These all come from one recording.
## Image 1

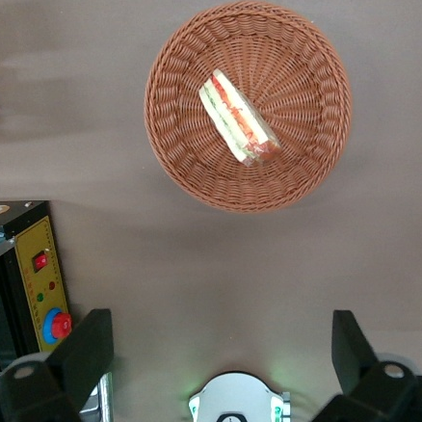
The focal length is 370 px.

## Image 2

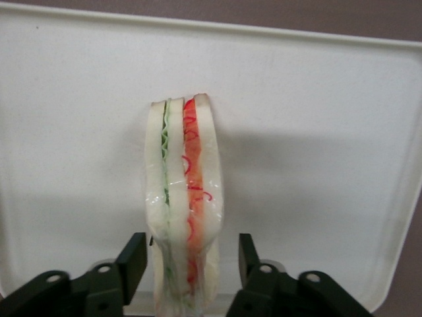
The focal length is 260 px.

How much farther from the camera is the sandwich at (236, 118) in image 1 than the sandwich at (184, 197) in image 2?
33.0 centimeters
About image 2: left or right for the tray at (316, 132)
Right
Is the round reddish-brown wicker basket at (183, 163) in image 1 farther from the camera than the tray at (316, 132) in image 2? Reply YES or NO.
YES
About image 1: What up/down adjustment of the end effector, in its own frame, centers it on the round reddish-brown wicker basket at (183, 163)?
Up 3.3 centimeters
